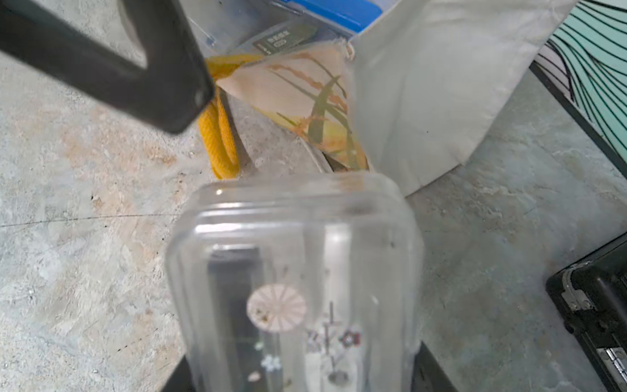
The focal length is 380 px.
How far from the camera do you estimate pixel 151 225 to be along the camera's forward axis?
31.2 centimetres

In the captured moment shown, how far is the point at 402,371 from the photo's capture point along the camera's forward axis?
0.080 m

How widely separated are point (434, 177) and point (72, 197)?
0.324m

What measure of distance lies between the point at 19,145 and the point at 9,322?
0.132 m

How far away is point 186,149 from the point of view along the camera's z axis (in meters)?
0.341

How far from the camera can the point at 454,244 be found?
0.367 meters

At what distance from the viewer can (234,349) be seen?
74mm

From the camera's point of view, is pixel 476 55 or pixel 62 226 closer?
pixel 476 55

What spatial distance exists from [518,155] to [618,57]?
0.149 m

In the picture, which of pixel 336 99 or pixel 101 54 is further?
pixel 336 99

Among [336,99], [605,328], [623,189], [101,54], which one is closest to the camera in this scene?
[101,54]

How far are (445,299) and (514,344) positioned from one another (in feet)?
0.213

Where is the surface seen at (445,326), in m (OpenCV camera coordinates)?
(0.109, 0.099, 0.338)

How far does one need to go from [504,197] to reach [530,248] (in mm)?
50

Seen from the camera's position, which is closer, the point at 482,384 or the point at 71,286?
the point at 71,286

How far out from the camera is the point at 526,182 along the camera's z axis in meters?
0.411

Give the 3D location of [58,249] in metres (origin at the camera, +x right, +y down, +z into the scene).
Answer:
(-0.195, 0.037, 0.292)

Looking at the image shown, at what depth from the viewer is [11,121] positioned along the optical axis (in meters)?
0.315

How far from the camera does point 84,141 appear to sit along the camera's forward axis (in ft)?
1.062

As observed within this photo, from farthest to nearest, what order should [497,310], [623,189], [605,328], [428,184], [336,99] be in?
[623,189] → [428,184] → [497,310] → [605,328] → [336,99]

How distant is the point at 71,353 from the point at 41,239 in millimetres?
84

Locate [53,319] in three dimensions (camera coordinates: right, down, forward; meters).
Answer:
(-0.185, 0.080, 0.276)

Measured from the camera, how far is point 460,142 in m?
0.345
